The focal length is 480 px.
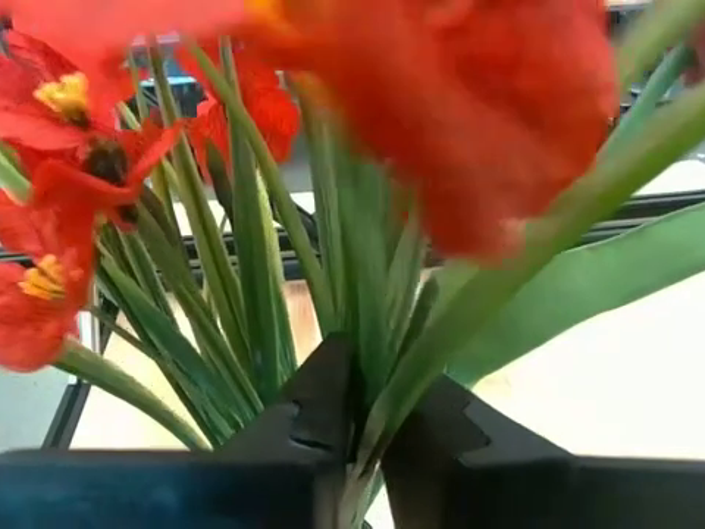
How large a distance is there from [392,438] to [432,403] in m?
0.013

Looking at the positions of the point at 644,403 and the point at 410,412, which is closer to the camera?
the point at 410,412

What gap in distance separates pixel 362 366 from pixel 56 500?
63mm

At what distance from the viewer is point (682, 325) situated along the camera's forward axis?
1.366 feet

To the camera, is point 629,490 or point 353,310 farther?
point 353,310

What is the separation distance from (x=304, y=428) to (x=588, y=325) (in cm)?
41.2

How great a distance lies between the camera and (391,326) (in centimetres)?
8.9

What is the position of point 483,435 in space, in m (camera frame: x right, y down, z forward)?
(0.017, 0.022, 0.063)

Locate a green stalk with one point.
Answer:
(391,385)

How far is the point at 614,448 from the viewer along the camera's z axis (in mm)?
321

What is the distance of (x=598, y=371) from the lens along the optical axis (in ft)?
1.233

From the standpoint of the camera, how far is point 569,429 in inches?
13.11

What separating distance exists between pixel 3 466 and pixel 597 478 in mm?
43

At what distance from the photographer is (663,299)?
44.5 centimetres

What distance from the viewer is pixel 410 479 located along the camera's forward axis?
75mm

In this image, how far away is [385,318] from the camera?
8.9cm

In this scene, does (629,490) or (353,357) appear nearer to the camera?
(629,490)

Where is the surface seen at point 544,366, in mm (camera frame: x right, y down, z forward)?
(148, 80, 380)
